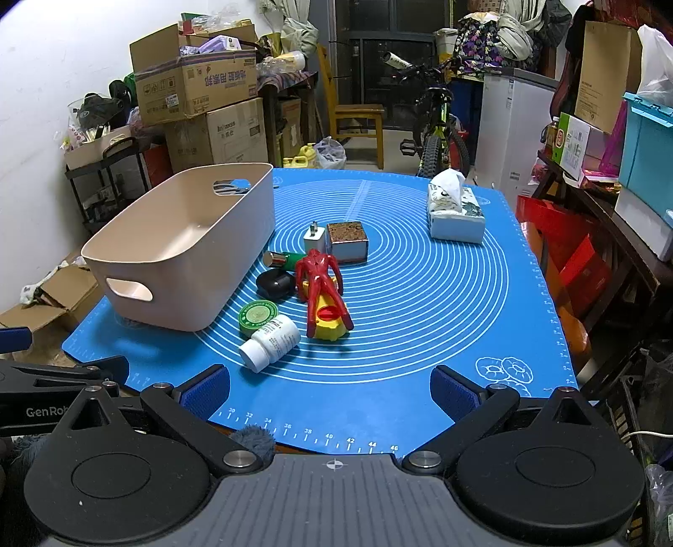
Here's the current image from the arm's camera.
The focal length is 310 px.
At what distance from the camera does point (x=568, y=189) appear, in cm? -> Maybe 101.9 cm.
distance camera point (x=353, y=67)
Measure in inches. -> Its depth is about 99.9 in.
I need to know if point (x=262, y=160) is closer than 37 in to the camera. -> No
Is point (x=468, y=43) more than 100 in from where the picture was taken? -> No
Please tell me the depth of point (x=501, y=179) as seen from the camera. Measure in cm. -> 139.7 cm.
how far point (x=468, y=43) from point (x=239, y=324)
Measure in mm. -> Around 2280 mm, point to point.
